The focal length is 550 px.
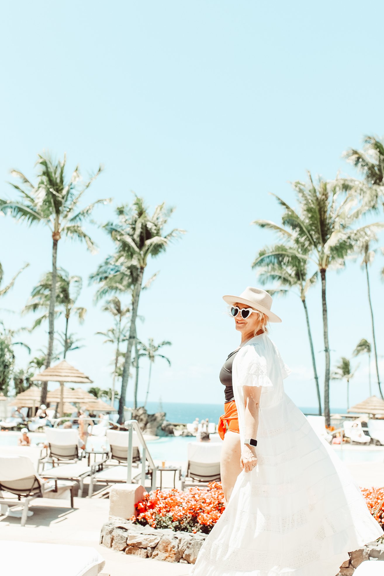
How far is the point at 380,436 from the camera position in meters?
20.0

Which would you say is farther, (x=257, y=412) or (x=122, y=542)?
(x=122, y=542)

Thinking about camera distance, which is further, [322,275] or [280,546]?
[322,275]

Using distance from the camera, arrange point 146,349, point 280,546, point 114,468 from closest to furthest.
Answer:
point 280,546 → point 114,468 → point 146,349

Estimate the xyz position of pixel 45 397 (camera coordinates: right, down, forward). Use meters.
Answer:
(-5.95, 4.45, 22.13)

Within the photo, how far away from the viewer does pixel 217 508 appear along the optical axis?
4.48m

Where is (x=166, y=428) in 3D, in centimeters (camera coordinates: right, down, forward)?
(-128, 710, 2786)

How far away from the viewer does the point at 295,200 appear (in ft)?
74.4

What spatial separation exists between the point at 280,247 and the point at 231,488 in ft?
82.1

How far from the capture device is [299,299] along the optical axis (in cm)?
3012

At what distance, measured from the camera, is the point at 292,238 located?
2284 cm

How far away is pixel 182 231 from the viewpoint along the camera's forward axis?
81.7 ft

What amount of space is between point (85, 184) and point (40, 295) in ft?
39.4

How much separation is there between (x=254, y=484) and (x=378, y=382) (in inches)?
1547

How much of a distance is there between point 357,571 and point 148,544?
2.25m

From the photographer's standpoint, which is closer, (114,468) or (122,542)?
(122,542)

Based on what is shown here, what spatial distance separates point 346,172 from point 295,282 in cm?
731

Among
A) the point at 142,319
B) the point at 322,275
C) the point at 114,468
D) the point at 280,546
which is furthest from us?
the point at 142,319

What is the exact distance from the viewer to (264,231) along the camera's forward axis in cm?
2390

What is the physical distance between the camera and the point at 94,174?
23685mm

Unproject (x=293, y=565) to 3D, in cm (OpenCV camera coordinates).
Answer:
(49, 133, 265)

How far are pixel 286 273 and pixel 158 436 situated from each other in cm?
1074

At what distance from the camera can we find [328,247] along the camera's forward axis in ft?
68.8
